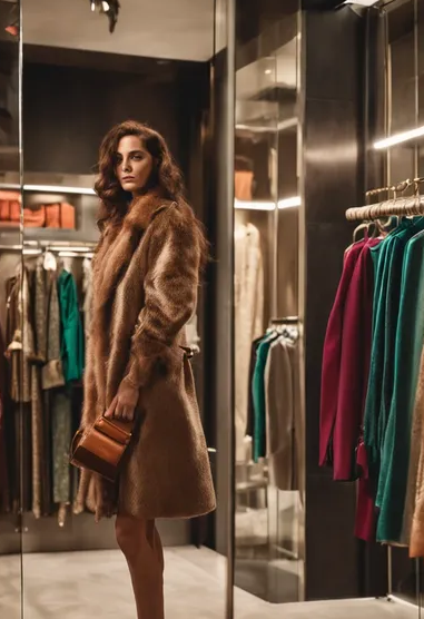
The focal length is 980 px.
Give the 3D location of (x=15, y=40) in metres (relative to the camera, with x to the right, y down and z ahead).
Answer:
(-0.52, -0.71, 2.60)

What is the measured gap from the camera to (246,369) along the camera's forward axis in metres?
3.41

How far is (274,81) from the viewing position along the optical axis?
3.47m

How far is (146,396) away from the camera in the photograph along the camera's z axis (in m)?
2.59

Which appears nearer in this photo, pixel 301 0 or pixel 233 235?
pixel 233 235

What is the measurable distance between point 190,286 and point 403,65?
1.37 m

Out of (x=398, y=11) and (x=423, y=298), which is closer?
(x=423, y=298)

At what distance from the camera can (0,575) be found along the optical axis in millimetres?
2540

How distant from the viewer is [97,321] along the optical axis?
8.52ft

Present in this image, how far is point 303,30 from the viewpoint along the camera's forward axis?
11.4ft

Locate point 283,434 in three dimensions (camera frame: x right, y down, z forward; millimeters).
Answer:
(254, 447, 3505)

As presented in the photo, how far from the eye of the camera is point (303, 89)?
3.58 meters

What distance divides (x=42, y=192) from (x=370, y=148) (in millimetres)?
1411

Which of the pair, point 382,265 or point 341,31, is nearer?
point 382,265

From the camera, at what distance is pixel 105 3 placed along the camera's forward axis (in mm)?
2630

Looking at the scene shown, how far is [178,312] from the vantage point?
261cm

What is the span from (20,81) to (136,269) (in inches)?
22.7

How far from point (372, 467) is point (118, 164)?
1163 millimetres

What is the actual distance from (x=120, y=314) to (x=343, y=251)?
1.21 meters

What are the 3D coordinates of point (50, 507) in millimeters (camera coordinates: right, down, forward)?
(-419, 513, 2553)

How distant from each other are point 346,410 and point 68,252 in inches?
39.8
